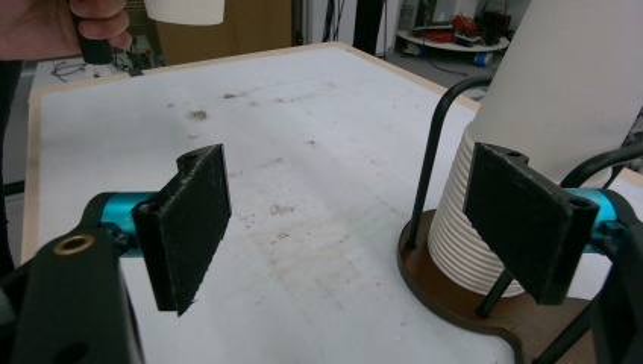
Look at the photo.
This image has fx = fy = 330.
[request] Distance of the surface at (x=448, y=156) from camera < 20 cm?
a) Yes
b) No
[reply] b
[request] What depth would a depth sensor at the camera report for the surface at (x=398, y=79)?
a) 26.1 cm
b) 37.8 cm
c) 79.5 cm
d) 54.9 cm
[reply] d
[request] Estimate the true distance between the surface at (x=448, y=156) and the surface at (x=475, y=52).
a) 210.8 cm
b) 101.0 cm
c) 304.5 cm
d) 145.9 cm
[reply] c
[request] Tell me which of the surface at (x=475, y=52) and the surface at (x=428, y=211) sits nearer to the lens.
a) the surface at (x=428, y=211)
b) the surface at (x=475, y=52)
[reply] a
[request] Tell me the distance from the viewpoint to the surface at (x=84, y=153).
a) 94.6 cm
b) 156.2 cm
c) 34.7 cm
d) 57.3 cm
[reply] c
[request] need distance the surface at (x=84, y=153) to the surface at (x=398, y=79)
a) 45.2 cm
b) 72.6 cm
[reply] a
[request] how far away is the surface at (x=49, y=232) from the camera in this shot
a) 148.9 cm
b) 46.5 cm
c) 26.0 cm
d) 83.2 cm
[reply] c
